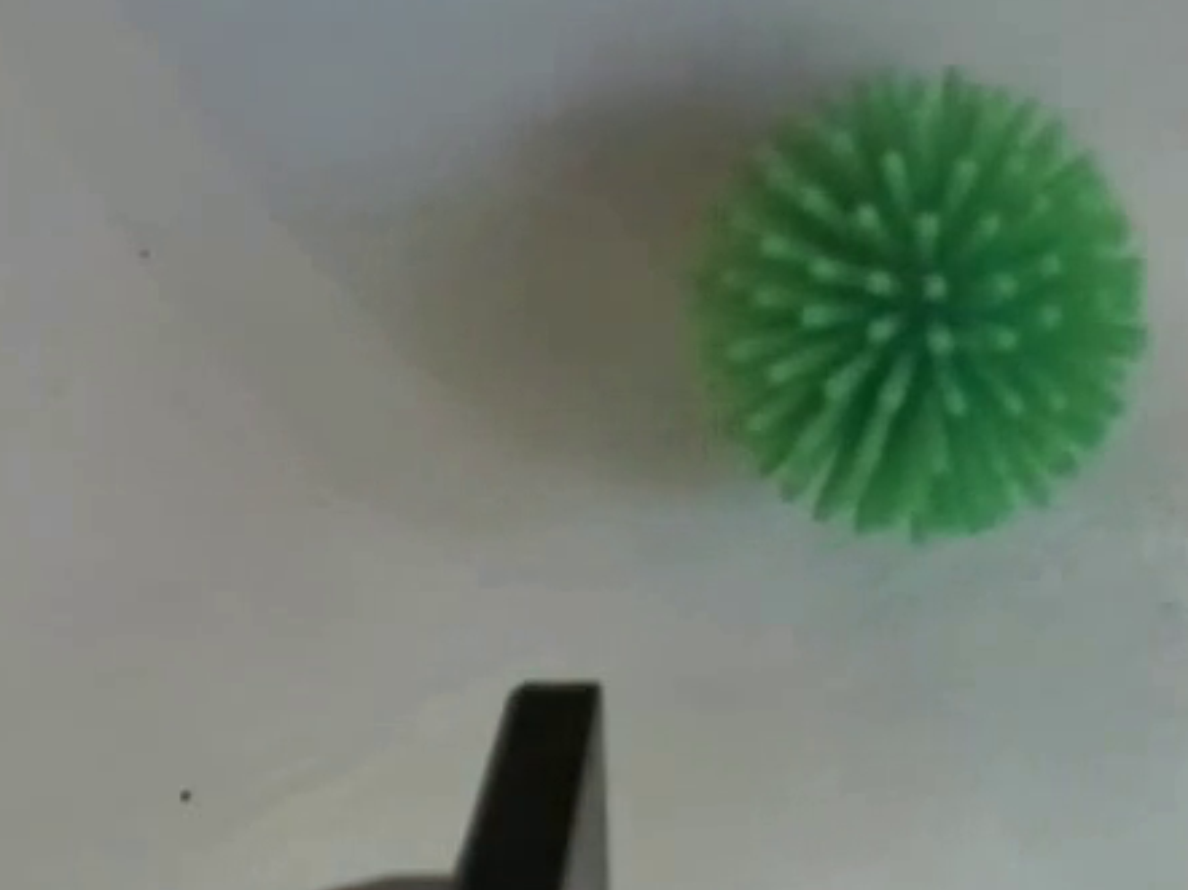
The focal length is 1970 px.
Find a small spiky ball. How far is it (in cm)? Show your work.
Location: (923, 275)
Endpoints: (761, 468), (1078, 151)
Apparent size = √((1078 - 761)² + (468 - 151)²) = 448 px
Real size ≈ 3.8 cm
Distance = focal length · real size / apparent size = 1970 · 3.8 / 448 = 16.7 cm
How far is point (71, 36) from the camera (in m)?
0.180
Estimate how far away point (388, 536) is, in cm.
19.4
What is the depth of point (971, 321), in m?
0.161
